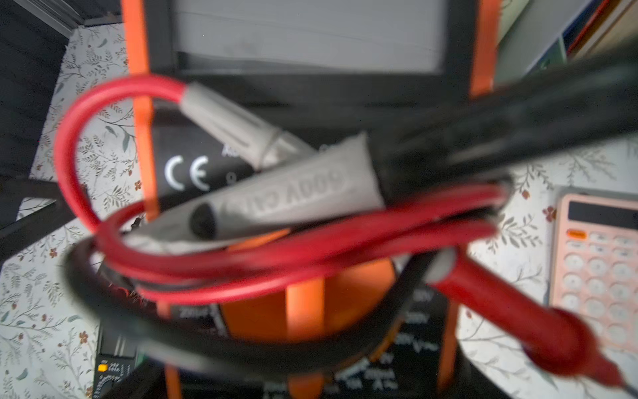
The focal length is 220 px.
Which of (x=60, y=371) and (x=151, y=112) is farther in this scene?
(x=60, y=371)

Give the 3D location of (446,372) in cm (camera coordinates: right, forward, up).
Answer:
(3.8, 6.2, -4.5)

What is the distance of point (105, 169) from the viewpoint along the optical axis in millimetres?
431

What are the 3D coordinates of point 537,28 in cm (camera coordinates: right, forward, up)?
(19.3, 18.8, 13.3)

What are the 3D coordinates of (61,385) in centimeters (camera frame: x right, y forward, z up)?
(-40.8, 36.8, -29.0)

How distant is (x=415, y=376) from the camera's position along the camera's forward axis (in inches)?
2.45

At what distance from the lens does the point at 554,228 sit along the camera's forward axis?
26.3 cm

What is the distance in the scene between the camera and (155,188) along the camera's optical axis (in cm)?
6.0

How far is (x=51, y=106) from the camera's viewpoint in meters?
0.498

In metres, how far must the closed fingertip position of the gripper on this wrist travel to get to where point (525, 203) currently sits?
0.324

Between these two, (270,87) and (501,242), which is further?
(501,242)

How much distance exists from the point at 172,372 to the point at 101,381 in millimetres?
425

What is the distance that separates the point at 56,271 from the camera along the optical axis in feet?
1.349

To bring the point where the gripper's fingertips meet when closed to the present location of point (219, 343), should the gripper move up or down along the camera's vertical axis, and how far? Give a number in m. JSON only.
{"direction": "up", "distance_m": 0.027}

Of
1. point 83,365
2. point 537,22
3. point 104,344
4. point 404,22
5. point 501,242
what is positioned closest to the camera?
point 404,22

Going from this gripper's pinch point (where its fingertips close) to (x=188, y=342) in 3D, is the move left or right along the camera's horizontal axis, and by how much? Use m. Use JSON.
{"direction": "left", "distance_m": 0.021}

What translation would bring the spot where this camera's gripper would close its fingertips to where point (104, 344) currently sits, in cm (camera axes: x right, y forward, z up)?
(-30.8, 23.9, -15.6)

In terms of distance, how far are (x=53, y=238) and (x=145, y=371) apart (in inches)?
22.71

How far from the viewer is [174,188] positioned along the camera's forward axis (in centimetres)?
6.0

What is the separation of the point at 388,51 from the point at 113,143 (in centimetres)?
56.1

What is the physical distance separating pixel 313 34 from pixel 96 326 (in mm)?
535

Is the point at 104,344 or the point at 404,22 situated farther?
the point at 104,344

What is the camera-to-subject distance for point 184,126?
0.188ft

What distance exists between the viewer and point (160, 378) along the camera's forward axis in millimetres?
61

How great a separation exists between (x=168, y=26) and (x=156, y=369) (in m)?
0.087

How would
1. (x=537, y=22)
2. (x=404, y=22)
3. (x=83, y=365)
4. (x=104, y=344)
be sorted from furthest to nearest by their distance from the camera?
(x=83, y=365)
(x=104, y=344)
(x=537, y=22)
(x=404, y=22)

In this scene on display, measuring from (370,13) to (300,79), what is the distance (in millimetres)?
24
